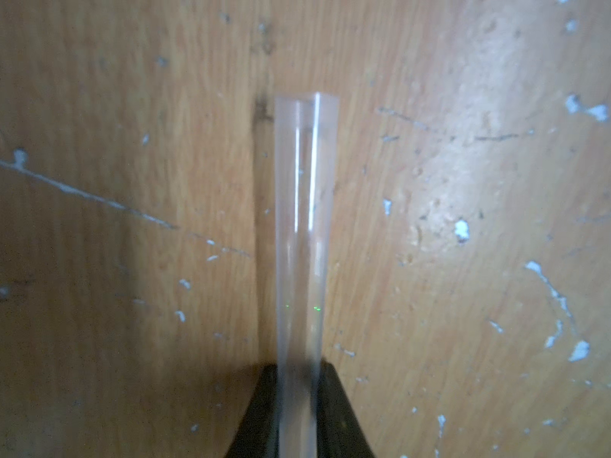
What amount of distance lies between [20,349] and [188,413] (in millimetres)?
59

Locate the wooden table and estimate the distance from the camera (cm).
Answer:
(78, 119), 6.4 cm

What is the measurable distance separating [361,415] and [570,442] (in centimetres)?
9.5

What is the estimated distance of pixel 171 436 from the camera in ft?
0.32

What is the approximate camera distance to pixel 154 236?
2.91 inches

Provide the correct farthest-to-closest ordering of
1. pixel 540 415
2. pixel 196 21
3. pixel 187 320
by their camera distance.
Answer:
pixel 540 415 > pixel 187 320 > pixel 196 21

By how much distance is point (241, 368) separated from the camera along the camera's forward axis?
8.9cm

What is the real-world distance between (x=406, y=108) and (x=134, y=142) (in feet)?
0.24

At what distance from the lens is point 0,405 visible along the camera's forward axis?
0.09 metres

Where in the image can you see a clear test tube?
(303, 237)

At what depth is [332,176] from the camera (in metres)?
0.07

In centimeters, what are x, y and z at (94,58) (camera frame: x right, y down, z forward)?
(-5.1, -3.8, 6.0)

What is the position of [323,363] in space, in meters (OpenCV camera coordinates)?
(0.006, 0.045, 0.091)

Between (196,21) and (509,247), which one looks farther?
(509,247)

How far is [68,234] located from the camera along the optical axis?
7.2 cm

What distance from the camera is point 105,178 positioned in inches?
2.69

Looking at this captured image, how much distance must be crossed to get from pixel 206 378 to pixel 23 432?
0.242ft

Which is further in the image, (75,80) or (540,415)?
(540,415)

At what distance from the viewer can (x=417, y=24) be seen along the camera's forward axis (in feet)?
0.21
